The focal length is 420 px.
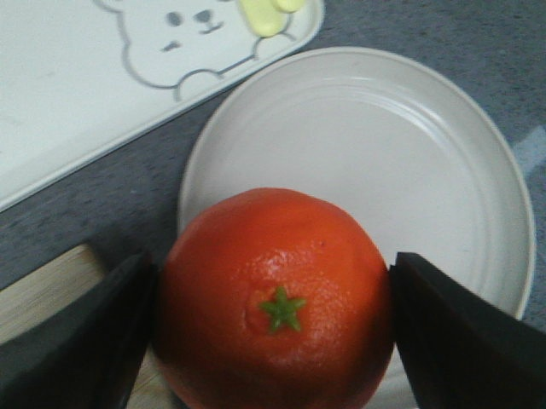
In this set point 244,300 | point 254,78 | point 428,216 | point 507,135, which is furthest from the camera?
point 507,135

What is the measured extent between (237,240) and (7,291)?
0.481 feet

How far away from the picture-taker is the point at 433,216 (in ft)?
0.841

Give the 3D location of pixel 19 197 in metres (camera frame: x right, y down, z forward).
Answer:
(-0.124, 0.006, 0.206)

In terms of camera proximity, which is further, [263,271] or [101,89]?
[101,89]

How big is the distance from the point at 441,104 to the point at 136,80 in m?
0.185

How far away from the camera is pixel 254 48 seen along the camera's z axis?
10.36 inches

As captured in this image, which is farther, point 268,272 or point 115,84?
point 115,84

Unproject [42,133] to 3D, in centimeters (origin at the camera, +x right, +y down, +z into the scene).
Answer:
(-12.3, -2.8, 22.5)

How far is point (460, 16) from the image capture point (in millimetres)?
314

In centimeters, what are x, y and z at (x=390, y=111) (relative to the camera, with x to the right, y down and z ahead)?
(7.4, -4.7, 26.6)

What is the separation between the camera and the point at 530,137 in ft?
0.961

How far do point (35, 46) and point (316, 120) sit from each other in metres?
0.167

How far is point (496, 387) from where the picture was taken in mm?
68

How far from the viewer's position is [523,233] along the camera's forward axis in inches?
9.50

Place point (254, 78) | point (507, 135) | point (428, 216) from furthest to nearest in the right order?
point (507, 135)
point (428, 216)
point (254, 78)

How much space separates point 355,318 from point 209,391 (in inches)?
1.42

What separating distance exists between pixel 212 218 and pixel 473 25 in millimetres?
292

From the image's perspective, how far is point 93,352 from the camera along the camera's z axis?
79 millimetres

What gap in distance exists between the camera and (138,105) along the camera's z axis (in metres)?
0.238

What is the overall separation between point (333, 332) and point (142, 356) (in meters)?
0.049

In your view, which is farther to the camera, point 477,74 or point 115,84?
point 477,74

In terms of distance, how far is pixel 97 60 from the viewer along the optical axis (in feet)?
0.798
